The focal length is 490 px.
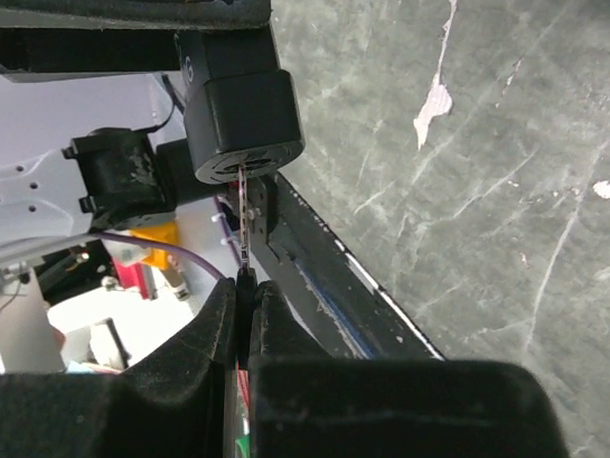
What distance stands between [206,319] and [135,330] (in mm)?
3283

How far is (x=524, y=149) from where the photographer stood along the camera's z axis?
189 mm

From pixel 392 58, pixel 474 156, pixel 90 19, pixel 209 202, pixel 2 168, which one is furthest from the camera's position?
pixel 209 202

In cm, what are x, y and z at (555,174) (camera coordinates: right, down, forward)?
(9.0, -2.0, 18.1)

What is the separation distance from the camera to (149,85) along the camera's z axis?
70.6 centimetres

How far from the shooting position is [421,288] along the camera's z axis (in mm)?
274

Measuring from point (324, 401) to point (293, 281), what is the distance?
39.7cm

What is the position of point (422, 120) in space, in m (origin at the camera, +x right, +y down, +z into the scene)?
(0.055, -0.051, 0.232)

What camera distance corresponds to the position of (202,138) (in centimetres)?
11.0

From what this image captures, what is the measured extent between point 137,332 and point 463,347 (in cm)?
316.4

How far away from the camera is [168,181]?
0.44m

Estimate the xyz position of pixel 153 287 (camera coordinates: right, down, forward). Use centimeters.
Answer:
(-45.8, 17.6, 144.0)

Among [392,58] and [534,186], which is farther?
[392,58]

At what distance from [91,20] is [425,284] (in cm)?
22.0

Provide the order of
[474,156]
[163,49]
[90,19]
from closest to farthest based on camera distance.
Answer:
[90,19], [163,49], [474,156]

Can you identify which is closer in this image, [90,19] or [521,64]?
[90,19]

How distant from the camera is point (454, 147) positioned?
220mm

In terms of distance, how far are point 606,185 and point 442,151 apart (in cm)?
7.4

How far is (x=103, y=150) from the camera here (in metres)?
0.40

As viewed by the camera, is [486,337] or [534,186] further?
[486,337]

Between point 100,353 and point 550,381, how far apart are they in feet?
10.96

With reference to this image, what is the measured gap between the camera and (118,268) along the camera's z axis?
55.90 inches

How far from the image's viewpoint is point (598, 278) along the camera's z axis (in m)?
0.18
